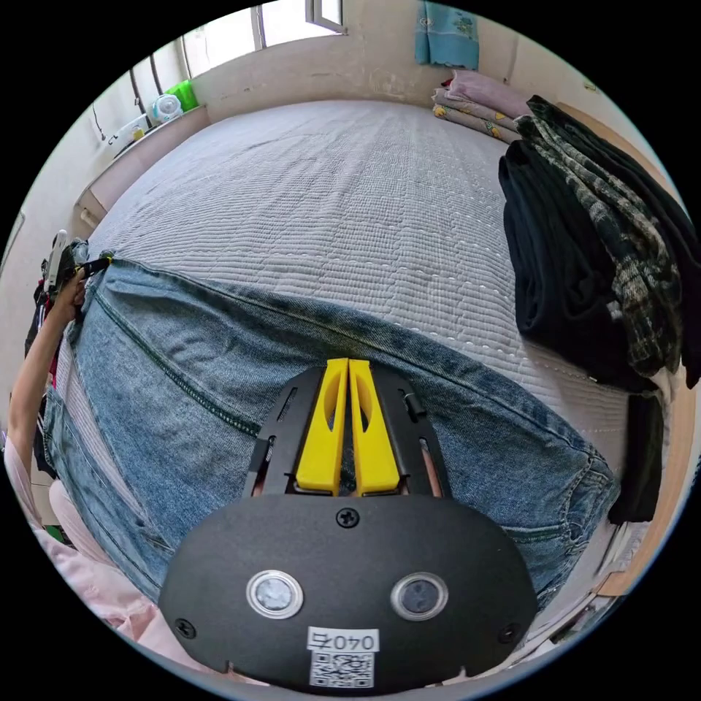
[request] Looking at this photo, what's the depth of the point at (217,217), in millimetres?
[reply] 267
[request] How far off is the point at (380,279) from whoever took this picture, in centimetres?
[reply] 21.8
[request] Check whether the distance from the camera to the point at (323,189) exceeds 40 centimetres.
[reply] No
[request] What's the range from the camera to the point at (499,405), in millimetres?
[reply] 151
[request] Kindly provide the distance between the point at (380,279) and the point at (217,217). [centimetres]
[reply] 31.8
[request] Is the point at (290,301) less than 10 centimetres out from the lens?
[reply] No
